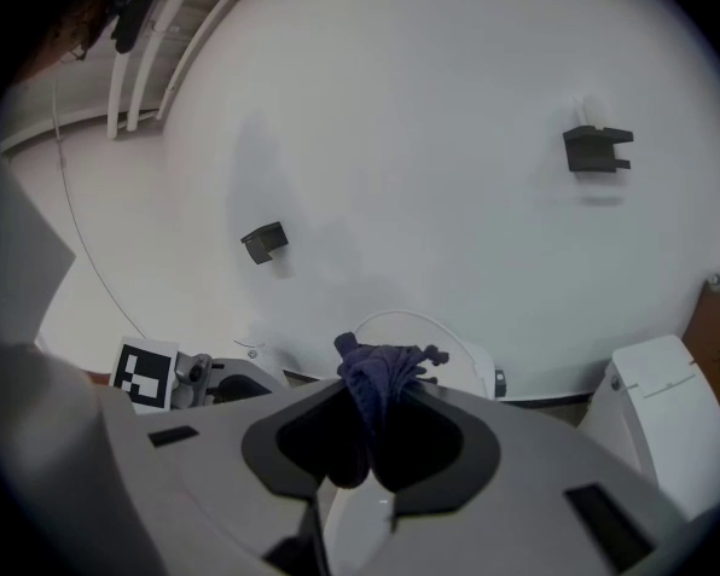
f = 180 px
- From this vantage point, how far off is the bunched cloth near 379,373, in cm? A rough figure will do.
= 9
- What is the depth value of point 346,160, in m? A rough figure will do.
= 0.49
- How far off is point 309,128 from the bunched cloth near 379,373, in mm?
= 711
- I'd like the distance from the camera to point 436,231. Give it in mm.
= 478
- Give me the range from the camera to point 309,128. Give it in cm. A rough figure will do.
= 48
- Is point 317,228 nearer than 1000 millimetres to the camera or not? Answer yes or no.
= Yes.
